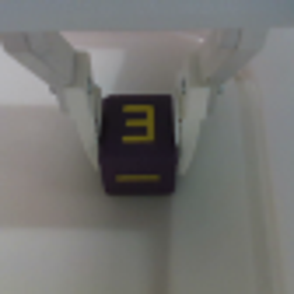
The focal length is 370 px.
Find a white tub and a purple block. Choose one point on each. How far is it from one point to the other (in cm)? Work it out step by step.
White tub: pixel (246, 229), depth: about 16.4 cm
Purple block: pixel (145, 155), depth: about 16.7 cm
Difference across the image: about 5.6 cm
Depth difference = 16.7 - 16.4 = 0.3 cm
Total distance = sqrt(difference across the image^2 + depth difference^2) = sqrt(5.6^2 + 0.3^2) = 5.6 cm
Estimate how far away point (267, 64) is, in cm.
22.5
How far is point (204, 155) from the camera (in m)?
0.187
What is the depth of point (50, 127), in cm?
20.0
